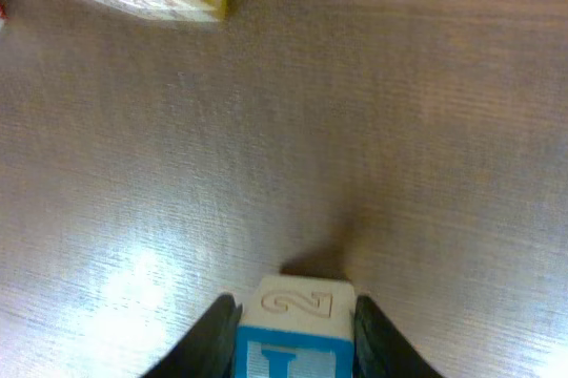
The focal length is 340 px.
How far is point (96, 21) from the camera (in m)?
0.13
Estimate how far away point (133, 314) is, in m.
0.15
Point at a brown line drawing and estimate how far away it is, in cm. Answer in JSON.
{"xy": [282, 297], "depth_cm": 9.6}
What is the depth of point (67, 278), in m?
0.16
